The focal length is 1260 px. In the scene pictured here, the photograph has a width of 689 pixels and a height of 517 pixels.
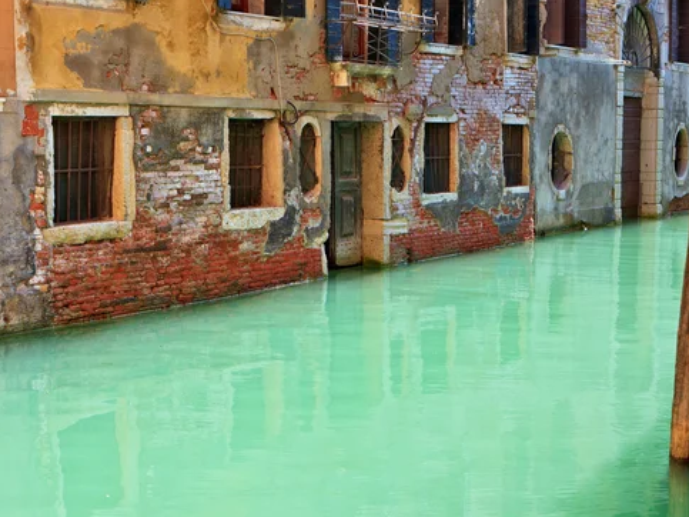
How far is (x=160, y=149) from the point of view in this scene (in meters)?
11.4

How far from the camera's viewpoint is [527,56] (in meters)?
17.5

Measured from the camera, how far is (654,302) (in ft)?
39.3

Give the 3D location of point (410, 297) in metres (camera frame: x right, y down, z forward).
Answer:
(0.65, 0.39, 12.38)

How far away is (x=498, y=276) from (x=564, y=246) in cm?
358

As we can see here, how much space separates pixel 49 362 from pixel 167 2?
3.80m

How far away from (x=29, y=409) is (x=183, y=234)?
4.27m

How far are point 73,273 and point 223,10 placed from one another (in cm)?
296

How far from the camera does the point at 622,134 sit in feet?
70.2

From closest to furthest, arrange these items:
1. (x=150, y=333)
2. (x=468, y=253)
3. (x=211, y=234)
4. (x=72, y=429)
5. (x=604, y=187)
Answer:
(x=72, y=429) → (x=150, y=333) → (x=211, y=234) → (x=468, y=253) → (x=604, y=187)

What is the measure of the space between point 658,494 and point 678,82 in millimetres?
18498

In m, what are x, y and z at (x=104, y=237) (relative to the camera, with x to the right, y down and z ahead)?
(-2.06, -0.18, 10.83)

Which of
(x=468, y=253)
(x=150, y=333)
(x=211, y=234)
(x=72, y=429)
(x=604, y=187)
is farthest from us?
(x=604, y=187)

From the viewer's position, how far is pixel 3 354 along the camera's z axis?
9.32m

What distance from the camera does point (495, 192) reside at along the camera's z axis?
17152 millimetres

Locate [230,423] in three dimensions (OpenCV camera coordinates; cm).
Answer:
(-66, 95, 730)

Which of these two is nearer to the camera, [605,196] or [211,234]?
[211,234]

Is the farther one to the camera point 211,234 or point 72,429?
point 211,234

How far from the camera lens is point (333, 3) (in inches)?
529

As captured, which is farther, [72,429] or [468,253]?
[468,253]

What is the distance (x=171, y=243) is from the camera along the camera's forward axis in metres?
11.6

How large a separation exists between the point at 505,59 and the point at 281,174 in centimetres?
533

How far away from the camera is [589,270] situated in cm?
1453
